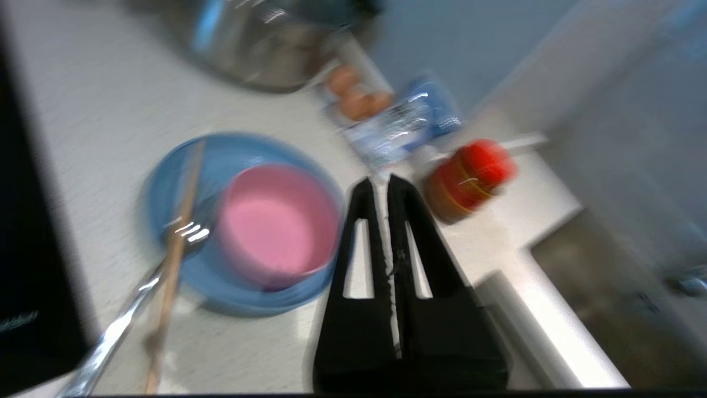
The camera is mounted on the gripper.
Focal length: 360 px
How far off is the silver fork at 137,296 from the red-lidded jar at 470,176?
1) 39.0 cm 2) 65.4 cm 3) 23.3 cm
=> 1)
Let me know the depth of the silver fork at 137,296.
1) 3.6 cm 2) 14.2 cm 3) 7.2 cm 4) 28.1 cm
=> 4)
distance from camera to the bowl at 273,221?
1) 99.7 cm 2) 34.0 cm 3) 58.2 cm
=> 2)
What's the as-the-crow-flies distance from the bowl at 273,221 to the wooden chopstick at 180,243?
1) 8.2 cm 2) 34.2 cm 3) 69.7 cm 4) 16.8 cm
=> 1)
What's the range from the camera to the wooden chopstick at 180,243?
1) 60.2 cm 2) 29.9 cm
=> 2)
